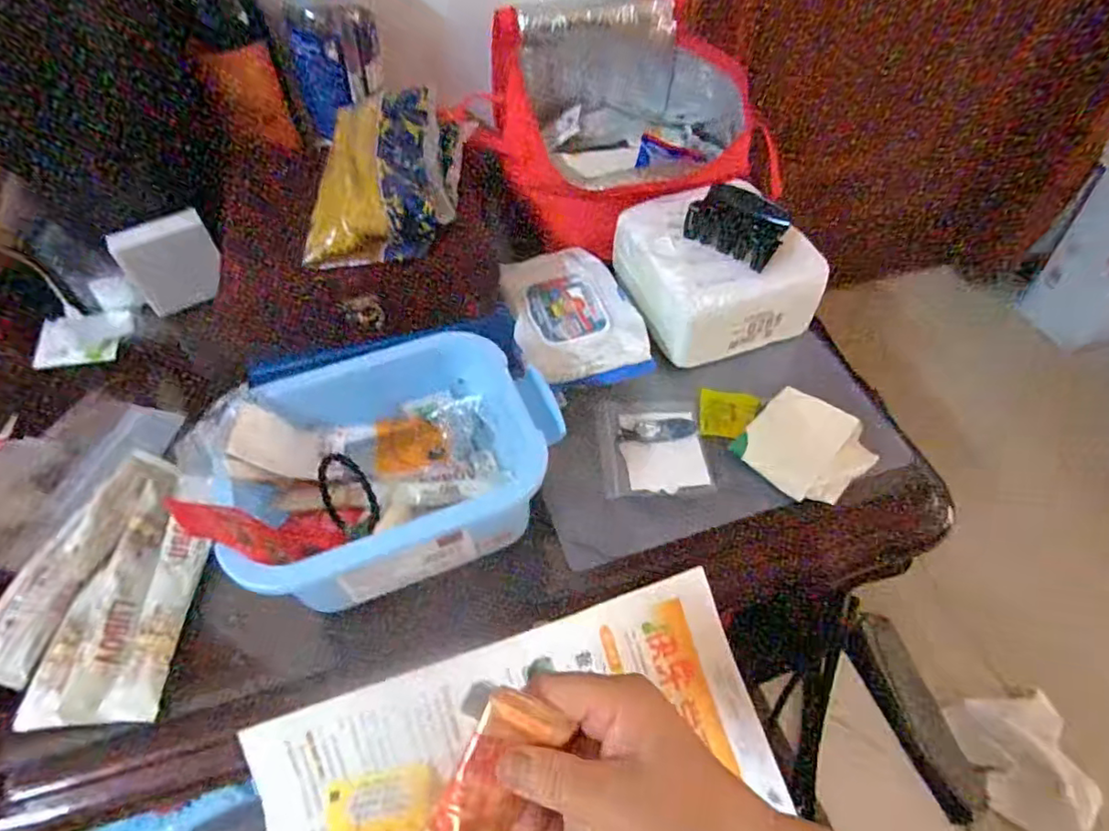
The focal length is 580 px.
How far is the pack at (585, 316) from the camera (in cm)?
52.6
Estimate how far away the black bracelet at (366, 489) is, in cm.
36.7
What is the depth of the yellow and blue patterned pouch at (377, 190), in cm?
48.4
